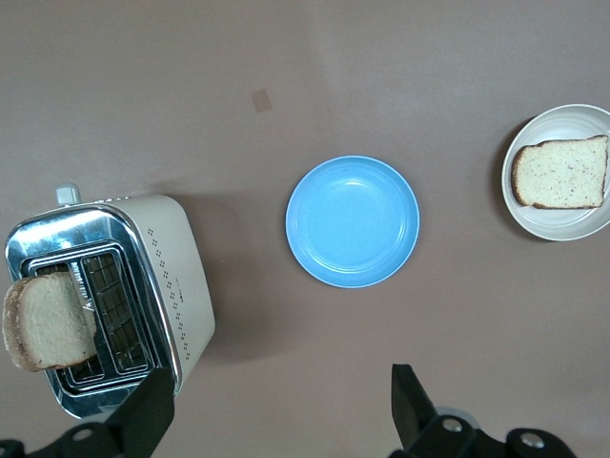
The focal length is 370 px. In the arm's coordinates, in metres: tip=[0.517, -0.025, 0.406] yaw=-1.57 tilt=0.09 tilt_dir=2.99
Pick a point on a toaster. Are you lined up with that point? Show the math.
Toaster: at (115, 305)
Where the gripper would land: (304, 227)
Offset right in the picture: about -0.218 m
Offset up in the picture: about -0.065 m
Picture right, in the arm's axes = (cos(yaw), sin(yaw)) = (cos(-1.57), sin(-1.57)) = (0.001, -1.000)
Picture up, in the arm's axes = (-sin(yaw), cos(yaw)) = (1.000, 0.001)
Move = offset right * picture right + offset up * picture up = -0.218 * (0.001, -1.000) + (-0.065) * (1.000, 0.001) = (-0.065, 0.218) m
New position = tip + move = (0.517, -0.025) + (-0.065, 0.218) = (0.452, 0.193) m
Distance to move = sqrt((-0.065)^2 + 0.218^2) = 0.227 m
Lined up (within 0.02 m)? 0.227 >= 0.02, so no
